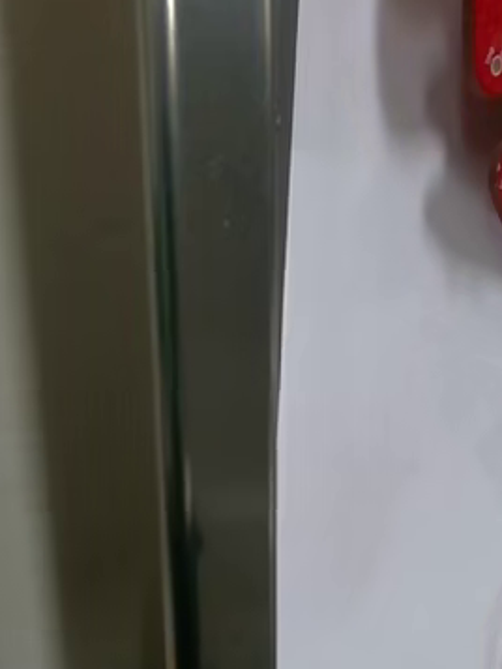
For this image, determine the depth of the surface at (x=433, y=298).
0.124 m.
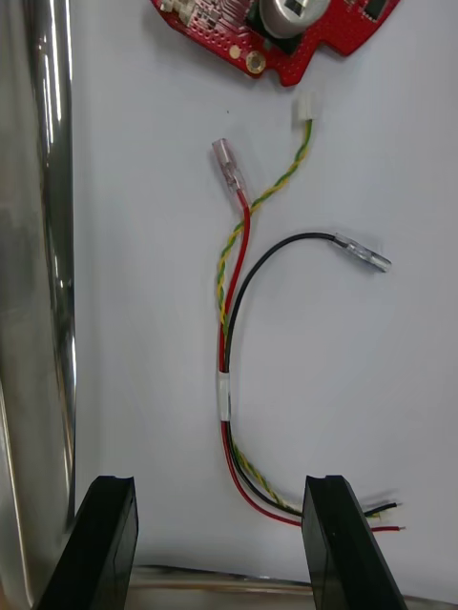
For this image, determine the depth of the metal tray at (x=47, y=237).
0.131 m.
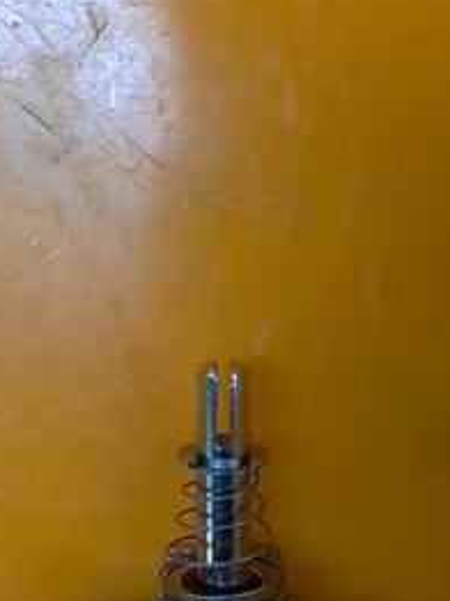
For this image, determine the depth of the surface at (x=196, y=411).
0.105 m.
